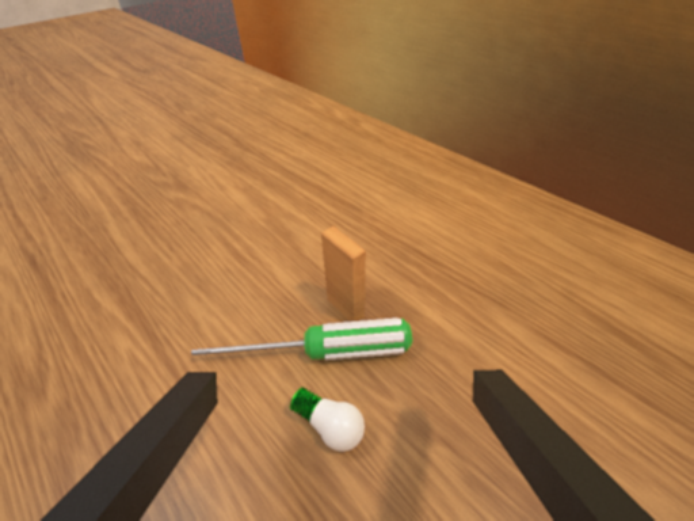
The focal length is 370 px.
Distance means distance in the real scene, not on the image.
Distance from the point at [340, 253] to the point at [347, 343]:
1.8 inches
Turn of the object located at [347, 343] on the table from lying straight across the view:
5°
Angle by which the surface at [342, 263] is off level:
90°
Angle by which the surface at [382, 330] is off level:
8°
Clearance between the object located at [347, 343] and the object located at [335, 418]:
0.6 inches
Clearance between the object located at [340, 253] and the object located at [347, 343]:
0.2 inches
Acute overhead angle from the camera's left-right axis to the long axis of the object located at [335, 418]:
31°
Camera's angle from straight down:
44°
